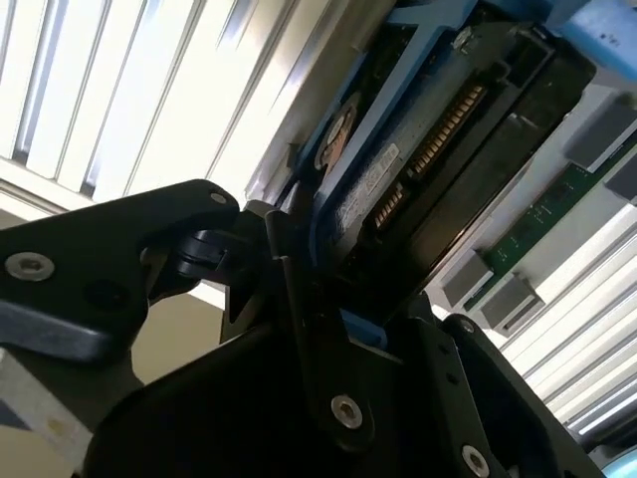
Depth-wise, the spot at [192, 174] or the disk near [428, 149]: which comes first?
The disk near [428, 149], by the look of it.
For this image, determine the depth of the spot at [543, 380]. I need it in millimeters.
About 330mm.
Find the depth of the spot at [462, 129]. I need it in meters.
The spot at [462, 129] sits about 0.090m away.
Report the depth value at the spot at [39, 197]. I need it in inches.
I'd say 9.8in.
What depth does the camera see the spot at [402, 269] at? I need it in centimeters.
10.0cm, roughly.
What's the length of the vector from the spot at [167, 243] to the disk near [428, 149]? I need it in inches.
About 2.6in apart.
